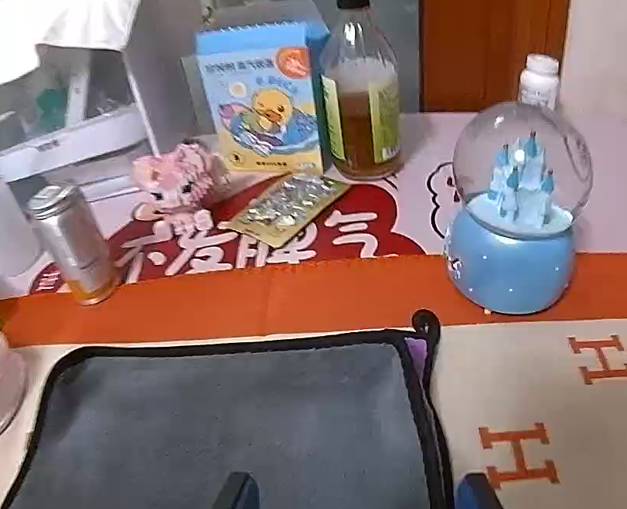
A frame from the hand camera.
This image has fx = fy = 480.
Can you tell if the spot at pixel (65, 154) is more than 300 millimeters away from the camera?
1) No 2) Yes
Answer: 2)
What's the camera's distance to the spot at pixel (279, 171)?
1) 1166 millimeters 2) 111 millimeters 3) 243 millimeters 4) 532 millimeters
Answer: 4)
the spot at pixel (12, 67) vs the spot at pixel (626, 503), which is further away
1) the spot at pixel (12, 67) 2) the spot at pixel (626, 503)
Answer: 1)
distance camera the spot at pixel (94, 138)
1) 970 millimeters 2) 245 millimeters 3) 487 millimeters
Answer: 3)
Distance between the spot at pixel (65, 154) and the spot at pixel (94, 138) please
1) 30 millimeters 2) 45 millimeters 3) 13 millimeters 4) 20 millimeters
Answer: 2)
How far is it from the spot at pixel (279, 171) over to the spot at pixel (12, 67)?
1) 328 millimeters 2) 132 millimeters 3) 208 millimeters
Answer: 1)
